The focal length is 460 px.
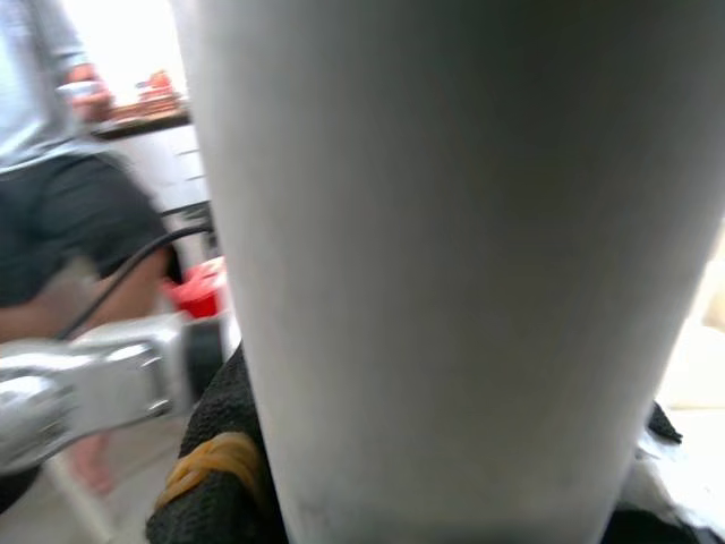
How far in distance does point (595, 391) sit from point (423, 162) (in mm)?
38

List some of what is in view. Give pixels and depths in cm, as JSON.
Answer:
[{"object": "person", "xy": [62, 217], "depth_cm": 90.9}]

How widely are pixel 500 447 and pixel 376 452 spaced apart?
1.7cm

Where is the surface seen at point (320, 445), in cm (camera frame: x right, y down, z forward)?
(-0.6, 2.6, 6.6)

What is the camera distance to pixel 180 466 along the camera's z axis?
0.206ft

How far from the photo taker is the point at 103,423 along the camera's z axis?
0.758 ft

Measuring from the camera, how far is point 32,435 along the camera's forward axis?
0.714ft

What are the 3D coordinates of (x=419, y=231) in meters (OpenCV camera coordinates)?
(0.006, -0.004, 0.049)

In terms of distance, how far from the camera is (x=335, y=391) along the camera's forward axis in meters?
0.06

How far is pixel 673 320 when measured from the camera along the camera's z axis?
60 millimetres

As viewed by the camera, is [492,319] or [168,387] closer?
[492,319]

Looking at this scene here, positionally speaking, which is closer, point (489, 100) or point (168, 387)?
point (489, 100)

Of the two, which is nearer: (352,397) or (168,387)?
(352,397)

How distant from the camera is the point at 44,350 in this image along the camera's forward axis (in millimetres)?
228

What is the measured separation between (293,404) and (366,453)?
0.041ft

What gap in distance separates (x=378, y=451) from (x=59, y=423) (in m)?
0.22

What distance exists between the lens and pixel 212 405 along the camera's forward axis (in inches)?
2.74

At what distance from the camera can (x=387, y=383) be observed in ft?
0.19
